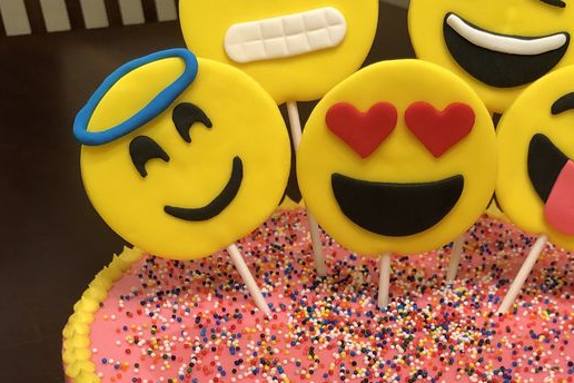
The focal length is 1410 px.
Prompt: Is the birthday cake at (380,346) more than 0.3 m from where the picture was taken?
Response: Yes

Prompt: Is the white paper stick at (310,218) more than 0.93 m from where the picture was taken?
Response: No

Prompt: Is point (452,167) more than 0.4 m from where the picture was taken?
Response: Yes

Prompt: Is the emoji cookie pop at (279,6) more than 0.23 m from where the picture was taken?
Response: Yes

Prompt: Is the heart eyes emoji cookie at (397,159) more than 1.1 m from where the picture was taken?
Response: No

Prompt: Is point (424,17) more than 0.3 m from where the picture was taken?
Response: Yes

